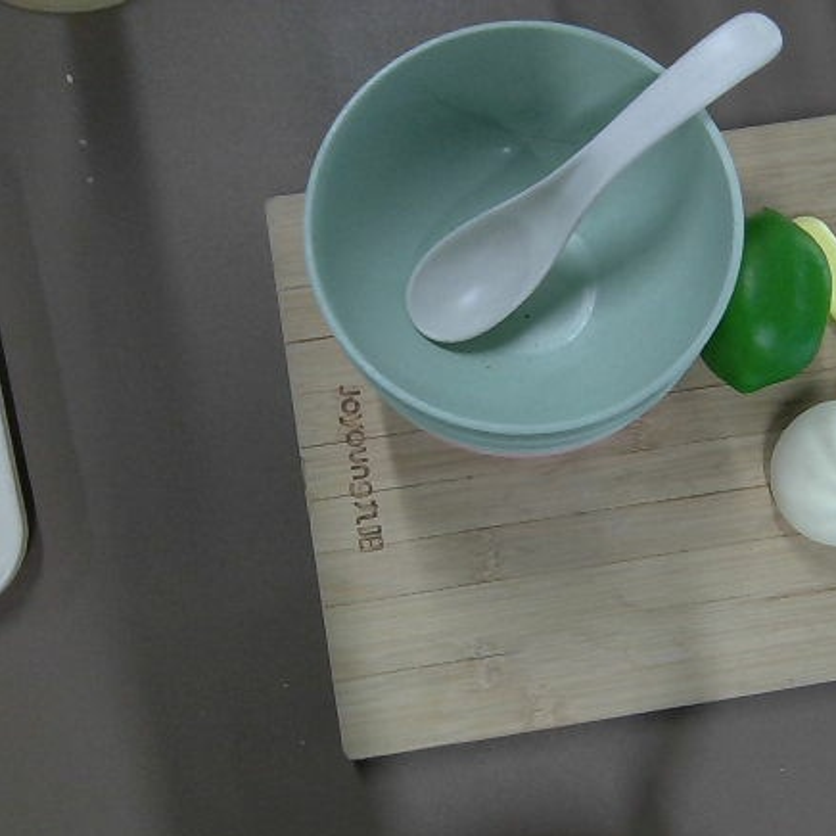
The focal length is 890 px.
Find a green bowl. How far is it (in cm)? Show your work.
Pixel: (470, 116)
Opposite edges: (376, 74), (669, 388)
Span in pixels = sqrt((669 - 376)^2 + (388 - 74)^2) = 429 px
Physical span: about 13.5 cm
Depth = focal length * physical span / span in pixels = 890 * 13.5 / 429 = 28.0 cm
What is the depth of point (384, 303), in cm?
30.3
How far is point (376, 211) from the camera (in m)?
0.302
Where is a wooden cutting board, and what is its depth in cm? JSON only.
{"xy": [624, 576], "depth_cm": 36.9}
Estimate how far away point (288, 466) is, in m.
0.380
